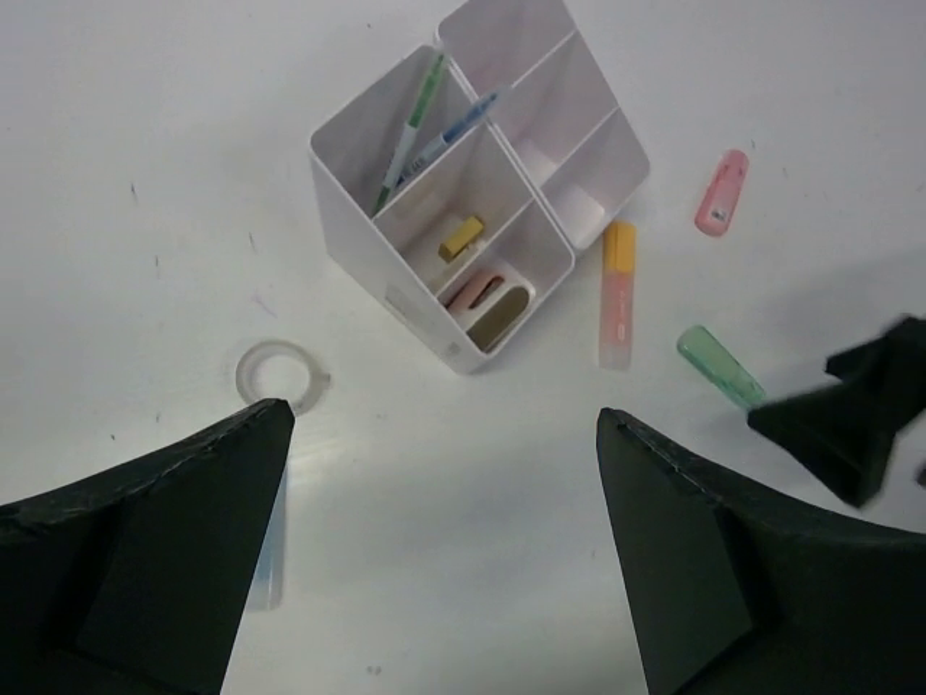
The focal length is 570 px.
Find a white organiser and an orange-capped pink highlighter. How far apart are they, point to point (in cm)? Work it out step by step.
White organiser: at (388, 217), depth ≈ 31.9 cm
Orange-capped pink highlighter: at (618, 294), depth ≈ 43.0 cm
Difference across the image ≈ 16.3 cm
Depth difference = 43.0 − 31.9 = 11.1 cm
Straight-line distance = √(difference across the image² + depth difference²) = √(16.3² + 11.1²) = 19.7 cm
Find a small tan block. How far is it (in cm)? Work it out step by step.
Location: (460, 236)
Edges: (442, 258), (479, 220)
Size in pixels = √((479 − 442)² + (258 − 220)²) = 53 px
Actual size ≈ 3.8 cm
Distance = focal length × actual size / size in pixels = 570 × 3.8 / 53 = 40.9 cm
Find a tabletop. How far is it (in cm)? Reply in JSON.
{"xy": [132, 118], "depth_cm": 40.2}
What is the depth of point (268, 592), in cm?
35.3
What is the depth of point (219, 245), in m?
0.395
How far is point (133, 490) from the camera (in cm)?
8.6
